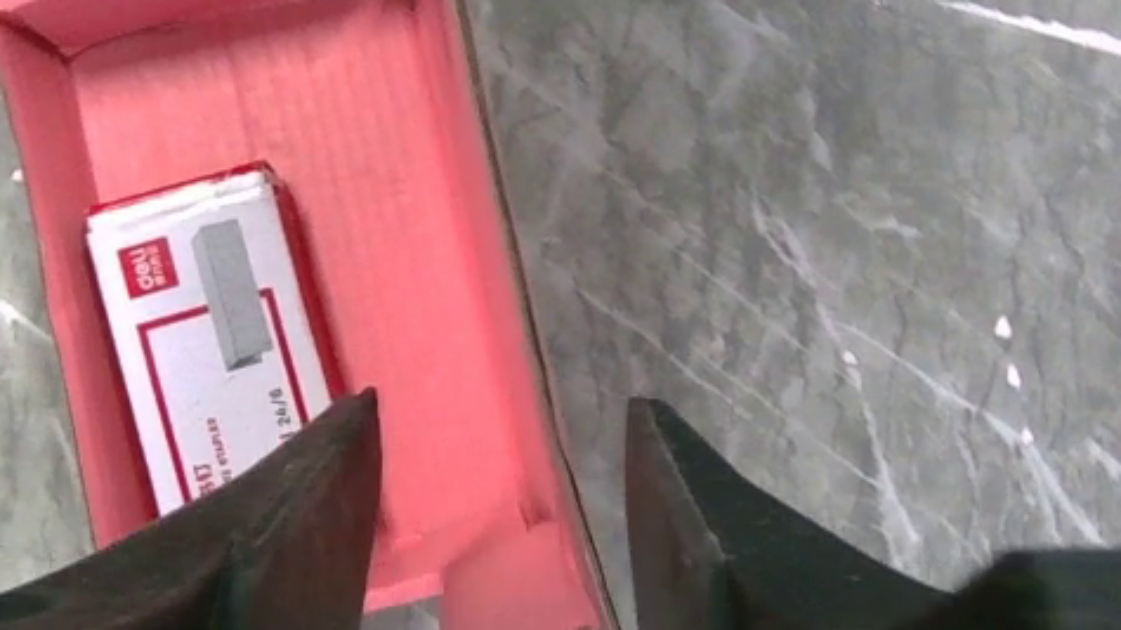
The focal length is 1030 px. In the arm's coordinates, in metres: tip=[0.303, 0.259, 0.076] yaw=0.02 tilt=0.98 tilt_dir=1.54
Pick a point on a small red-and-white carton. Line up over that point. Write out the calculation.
Small red-and-white carton: pixel (201, 274)
Spot straight below the gripper: (494, 422)
Offset right in the image ≈ -0.056 m
Offset up in the image ≈ 0.028 m
Image right, in the arm's axes = (cos(yaw), sin(yaw)) = (cos(0.02), sin(0.02)) = (1.000, 0.020)
Image up, in the arm's axes = (-sin(yaw), cos(yaw)) = (-0.020, 1.000)
Move = offset right * image right + offset up * image up = -0.056 * (1.000, 0.020) + 0.028 * (-0.020, 1.000) = (-0.057, 0.027) m
Goal = tip + move = (0.303, 0.259) + (-0.057, 0.027) = (0.246, 0.286) m
Distance to move = sqrt((-0.057)^2 + 0.027^2) = 0.063 m
Lined up already (within 0.02 m)? 0.063 >= 0.02, so no
